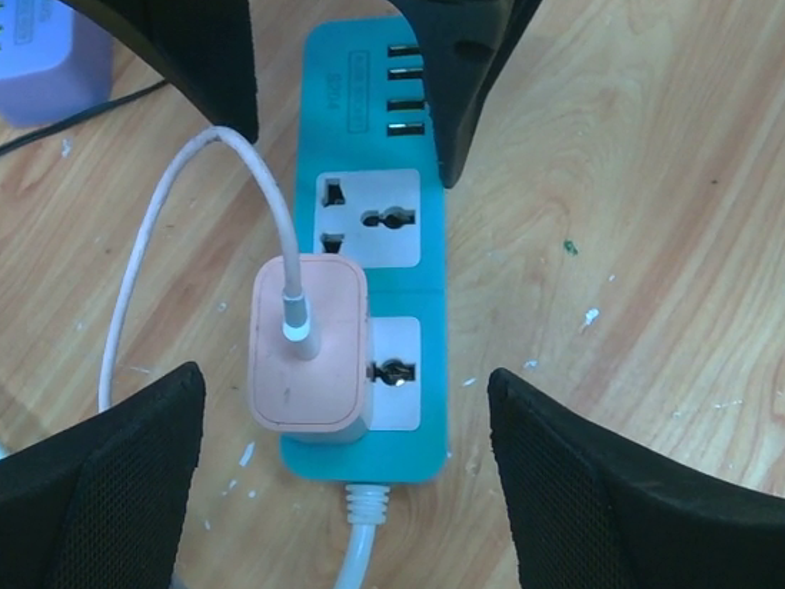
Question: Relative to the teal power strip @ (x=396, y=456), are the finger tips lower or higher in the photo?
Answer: higher

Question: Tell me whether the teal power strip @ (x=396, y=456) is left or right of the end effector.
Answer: right

